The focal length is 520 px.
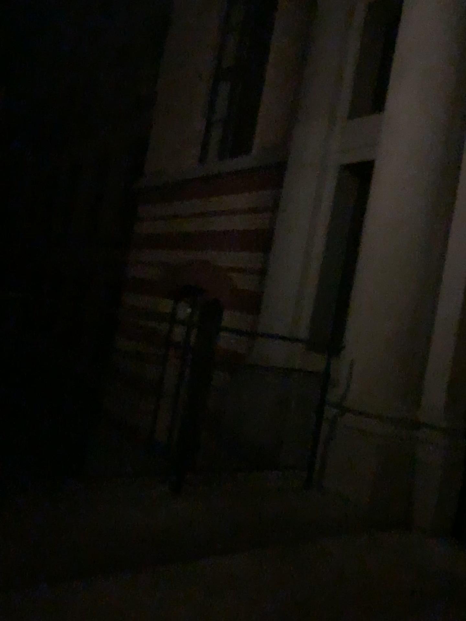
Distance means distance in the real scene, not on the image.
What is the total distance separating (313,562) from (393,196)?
2.51 metres

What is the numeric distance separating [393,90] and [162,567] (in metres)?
3.56

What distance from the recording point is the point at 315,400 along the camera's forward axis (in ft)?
12.2

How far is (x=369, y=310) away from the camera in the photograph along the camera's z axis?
3.87 meters

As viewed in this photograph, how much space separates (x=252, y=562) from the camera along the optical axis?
264 cm

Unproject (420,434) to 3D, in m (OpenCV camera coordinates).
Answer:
(1.30, 0.90, 3.62)

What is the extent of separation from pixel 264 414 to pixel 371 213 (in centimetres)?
171

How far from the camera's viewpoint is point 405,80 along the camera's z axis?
3.89 metres

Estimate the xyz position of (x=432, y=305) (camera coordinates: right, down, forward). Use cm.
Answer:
(147, 1, 386)

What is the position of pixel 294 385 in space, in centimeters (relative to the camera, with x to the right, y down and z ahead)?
(42, 56, 357)

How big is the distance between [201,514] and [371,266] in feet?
7.02

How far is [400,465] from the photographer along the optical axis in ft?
11.8

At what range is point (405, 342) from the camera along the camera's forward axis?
3.73m

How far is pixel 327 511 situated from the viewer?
130 inches

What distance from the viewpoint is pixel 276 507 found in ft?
10.4

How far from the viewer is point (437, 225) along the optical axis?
3783mm
